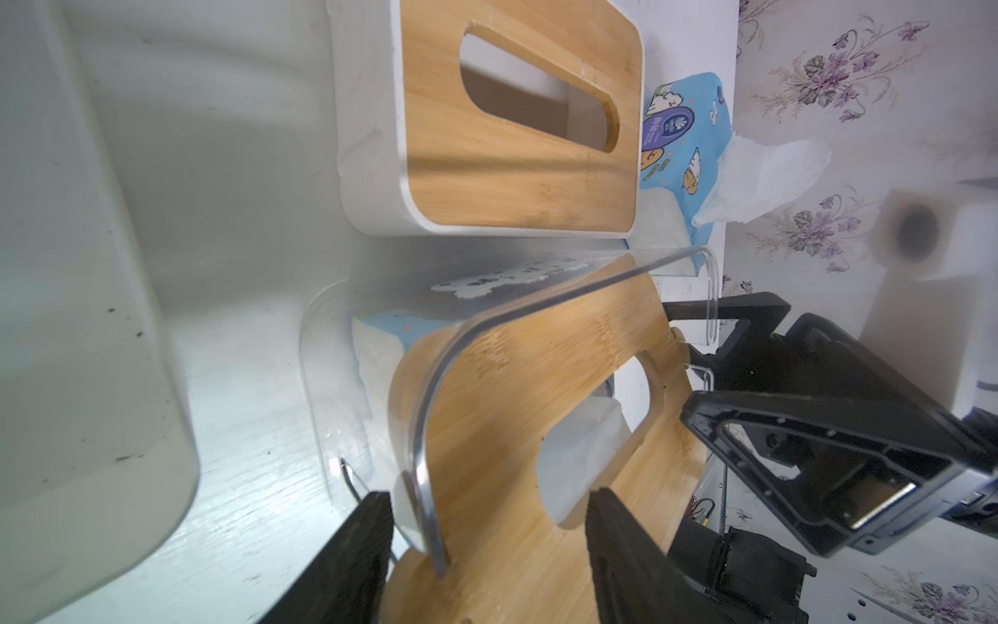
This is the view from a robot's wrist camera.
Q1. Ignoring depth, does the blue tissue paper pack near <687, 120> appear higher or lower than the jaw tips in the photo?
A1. Higher

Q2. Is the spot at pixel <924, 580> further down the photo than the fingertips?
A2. Yes

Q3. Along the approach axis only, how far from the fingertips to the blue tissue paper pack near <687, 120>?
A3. 26.2 cm

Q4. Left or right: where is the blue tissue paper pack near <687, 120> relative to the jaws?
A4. Right

